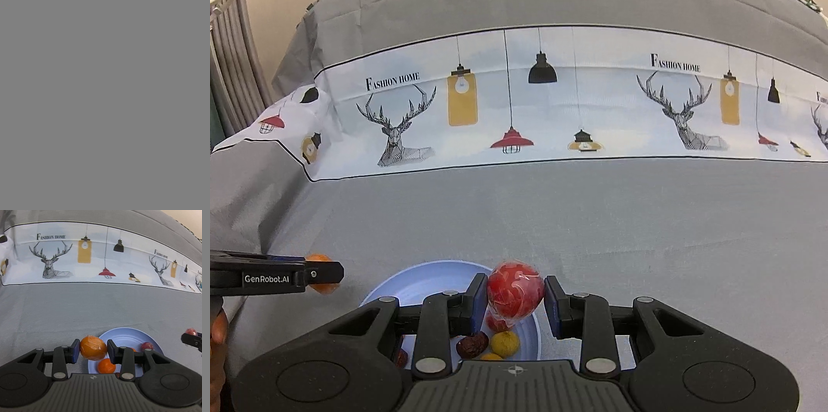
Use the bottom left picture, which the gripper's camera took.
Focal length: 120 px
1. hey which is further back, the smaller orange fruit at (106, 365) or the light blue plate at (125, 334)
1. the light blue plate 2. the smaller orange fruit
1.
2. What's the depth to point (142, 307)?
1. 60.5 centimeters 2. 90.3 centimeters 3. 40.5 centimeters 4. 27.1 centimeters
3.
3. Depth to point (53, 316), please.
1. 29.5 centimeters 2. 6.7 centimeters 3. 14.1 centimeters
1.
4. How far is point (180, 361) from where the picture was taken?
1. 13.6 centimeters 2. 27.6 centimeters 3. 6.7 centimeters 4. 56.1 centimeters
2.
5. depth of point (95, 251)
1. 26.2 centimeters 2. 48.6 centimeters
2.
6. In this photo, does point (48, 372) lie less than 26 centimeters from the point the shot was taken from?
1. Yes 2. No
1.
